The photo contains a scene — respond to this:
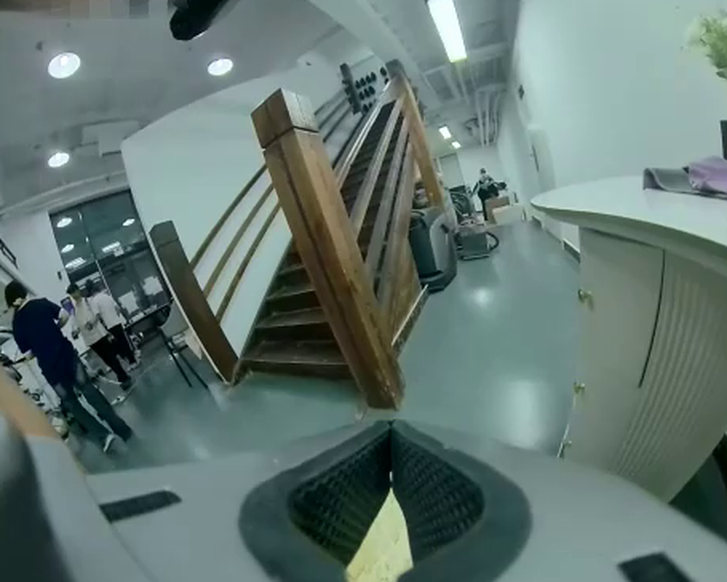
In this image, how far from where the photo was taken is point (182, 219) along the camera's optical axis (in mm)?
1600

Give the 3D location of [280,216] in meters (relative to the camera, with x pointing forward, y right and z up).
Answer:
(2.313, -0.822, 0.729)

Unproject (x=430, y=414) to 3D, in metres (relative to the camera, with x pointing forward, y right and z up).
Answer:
(0.888, 0.266, -0.507)

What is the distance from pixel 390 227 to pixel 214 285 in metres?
1.379

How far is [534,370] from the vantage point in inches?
33.92

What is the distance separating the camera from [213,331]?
5.491 ft

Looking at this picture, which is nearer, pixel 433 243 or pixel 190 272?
pixel 190 272

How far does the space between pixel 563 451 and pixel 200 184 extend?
8.687ft

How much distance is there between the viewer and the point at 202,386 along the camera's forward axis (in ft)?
6.033

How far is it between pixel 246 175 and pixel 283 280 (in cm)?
106.0

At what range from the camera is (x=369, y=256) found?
113.6 cm

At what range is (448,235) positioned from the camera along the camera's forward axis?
2141mm

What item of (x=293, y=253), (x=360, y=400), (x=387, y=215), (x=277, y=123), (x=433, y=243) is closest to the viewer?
(x=277, y=123)

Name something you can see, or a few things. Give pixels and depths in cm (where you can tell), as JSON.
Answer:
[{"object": "wooden staircase", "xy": [339, 253], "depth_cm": 80.7}, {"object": "curved white worktop", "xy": [713, 242]}]

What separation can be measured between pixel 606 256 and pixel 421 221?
1691mm

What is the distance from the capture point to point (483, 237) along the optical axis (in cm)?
233.4

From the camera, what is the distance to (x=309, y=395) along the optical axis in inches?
51.33

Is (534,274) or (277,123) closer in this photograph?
(277,123)
